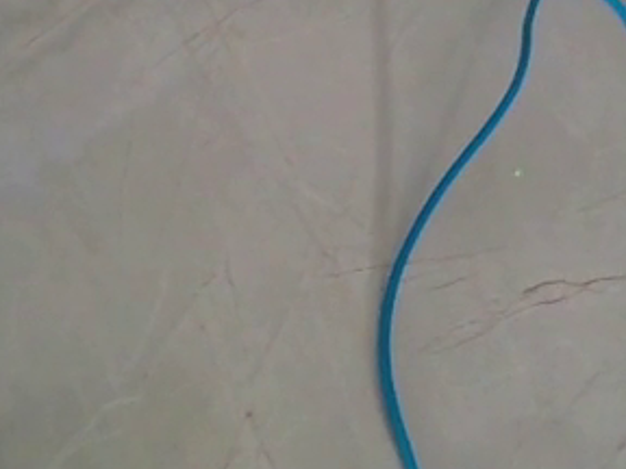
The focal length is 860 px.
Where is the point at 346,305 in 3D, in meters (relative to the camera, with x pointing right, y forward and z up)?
(0.006, 0.145, -0.012)

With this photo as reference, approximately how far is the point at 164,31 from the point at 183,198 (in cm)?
2.6

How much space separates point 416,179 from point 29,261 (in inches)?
2.77

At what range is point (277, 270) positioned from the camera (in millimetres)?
138

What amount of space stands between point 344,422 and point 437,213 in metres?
0.04

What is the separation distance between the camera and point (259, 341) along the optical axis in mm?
135

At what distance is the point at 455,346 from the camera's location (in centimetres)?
15.8

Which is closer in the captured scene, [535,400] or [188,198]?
[188,198]

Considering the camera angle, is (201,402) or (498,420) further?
(498,420)

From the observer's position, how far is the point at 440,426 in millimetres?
154

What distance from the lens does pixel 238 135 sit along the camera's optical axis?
0.446 feet

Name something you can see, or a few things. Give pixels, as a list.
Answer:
- blue cable [385,315]

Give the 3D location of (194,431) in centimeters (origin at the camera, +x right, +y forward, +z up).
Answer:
(-1.8, 12.9, -2.9)

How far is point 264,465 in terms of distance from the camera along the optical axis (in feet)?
0.44

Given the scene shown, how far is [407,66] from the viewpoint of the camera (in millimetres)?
156

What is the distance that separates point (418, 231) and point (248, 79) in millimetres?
41

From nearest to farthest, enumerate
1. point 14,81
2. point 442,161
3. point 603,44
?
point 14,81, point 442,161, point 603,44

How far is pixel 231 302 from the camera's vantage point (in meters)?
0.13
